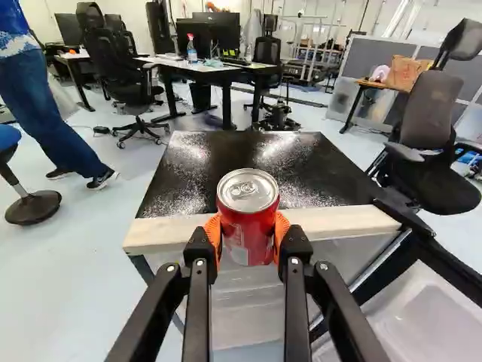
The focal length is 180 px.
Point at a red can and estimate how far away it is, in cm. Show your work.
Position in the image: (248, 191)
Endpoints: (221, 216), (275, 216)
Apparent size = 275 − 221 = 54 px
Physical size ≈ 4.7 cm
Depth = focal length × physical size / apparent size = 180 × 4.7 / 54 = 15.7 cm
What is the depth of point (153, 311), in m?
0.095
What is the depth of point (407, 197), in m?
1.110
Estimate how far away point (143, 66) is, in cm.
150.9
